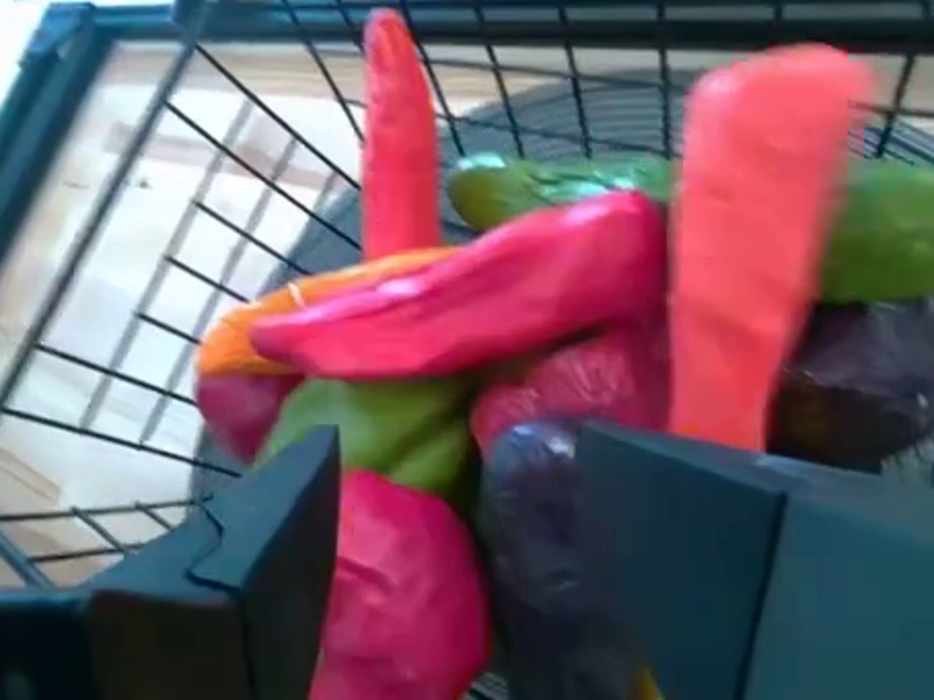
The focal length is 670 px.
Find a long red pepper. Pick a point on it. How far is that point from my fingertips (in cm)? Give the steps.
Where the fingertips would meet: pixel (464, 449), depth ~ 10.9 cm
Long red pepper: pixel (398, 169), depth ~ 24.4 cm
Ahead = object depth - fingertip depth = 24.4 - 10.9 = 13.5 cm
Right of the fingertips ~ -1.1 cm
Down from the fingertips ~ -7.9 cm
Total distance = sqrt(ahead**2 + right**2 + down**2) = sqrt(13.5**2 + (-1.1)**2 + (-7.9)**2) = 15.7 cm
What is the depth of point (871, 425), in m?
0.182
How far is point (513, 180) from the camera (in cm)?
23.0
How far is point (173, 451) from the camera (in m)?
0.358
